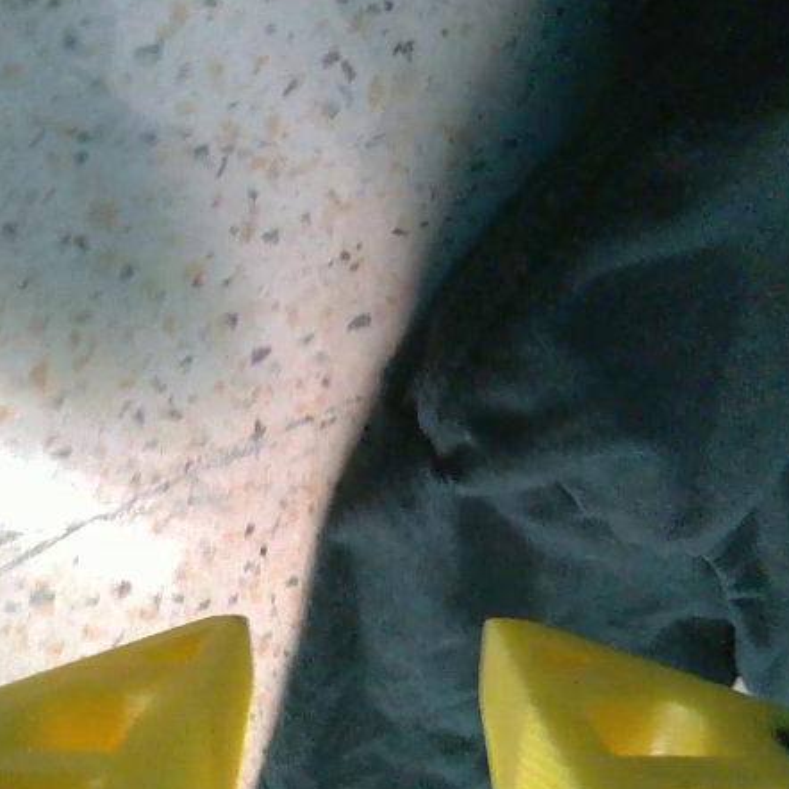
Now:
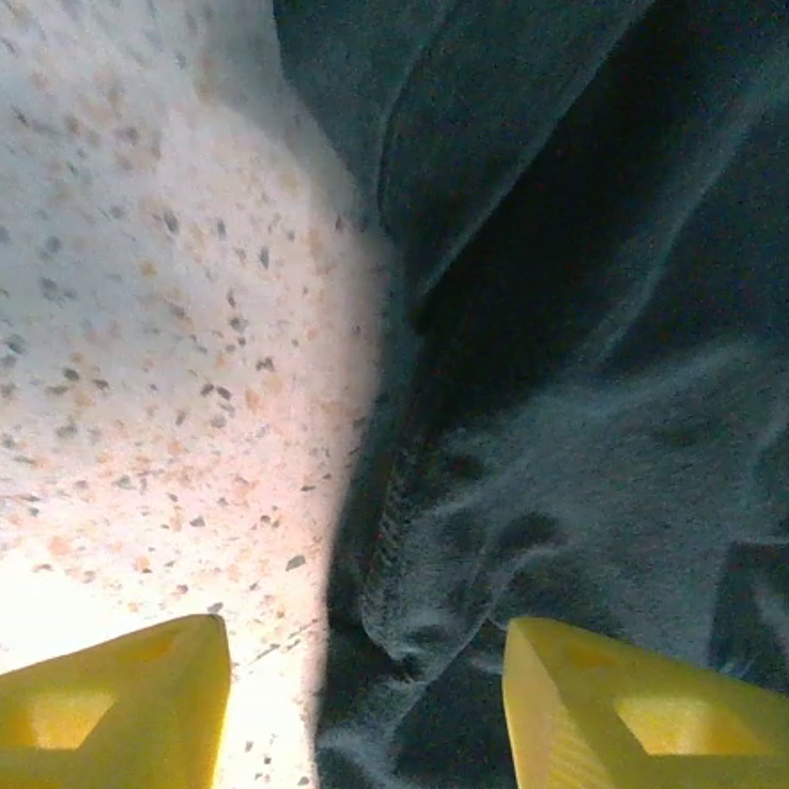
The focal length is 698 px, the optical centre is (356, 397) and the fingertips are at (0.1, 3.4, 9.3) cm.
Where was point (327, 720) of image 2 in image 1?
[342, 509]
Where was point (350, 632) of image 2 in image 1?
[399, 417]
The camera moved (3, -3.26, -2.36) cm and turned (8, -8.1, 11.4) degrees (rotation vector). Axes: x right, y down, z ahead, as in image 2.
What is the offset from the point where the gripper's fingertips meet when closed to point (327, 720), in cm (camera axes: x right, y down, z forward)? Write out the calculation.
In image 1: (342, 509)
Lens distortion: small
Corrected for the turn = (342, 509) rotated by (-8, 8.1, -11.4) degrees = (475, 604)
Disparity in x = 475 - 327 = 148 px
Pixels from centre = 475 - 356 = 119 px
Depth = (focal length * move right - pixels from centre * move ahead) / disparity = (698 * 3 - 119 * (-2.36)) / 148 = (2094 - (-280.84)) / 148 = 2374.84 / 148 = 16.0 cm
Right of the camera = (x - centre x) * depth / focal length = (327 - 356) * 16.0 / 698 = -0.7 cm
Down from the camera = (y - centre y) * depth / focal length = (720 - 397) * 16.0 / 698 = 7.4 cm
Offset = (right, down, depth) - fingertips = (-0.7, 7.4, 16.0) - (0.1, 3.4, 9.3) = (-0.8, 4.0, 6.7) cm
Between the fingers? no
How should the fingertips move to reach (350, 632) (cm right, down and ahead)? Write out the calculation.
In image 1: (399, 417)
Lens distortion: small
Corrected for the turn = (399, 417) rotated by (-8, 8.1, -11.4) degrees = (513, 497)
Disparity in x = 513 - 350 = 163 px
Pixels from centre = 513 - 356 = 157 px
Depth = (focal length * move right - pixels from centre * move ahead) / disparity = (698 * 3 - 157 * (-2.36)) / 163 = (2094 - (-370.52)) / 163 = 2464.52 / 163 = 15.1 cm
Right of the camera = (x - centre x) * depth / focal length = (350 - 356) * 15.1 / 698 = -0.1 cm
Down from the camera = (y - centre y) * depth / focal length = (632 - 397) * 15.1 / 698 = 5.1 cm
Offset = (right, down, depth) - fingertips = (-0.1, 5.1, 15.1) - (0.1, 3.4, 9.3) = (-0.2, 1.7, 5.8) cm
Between the fingers? no
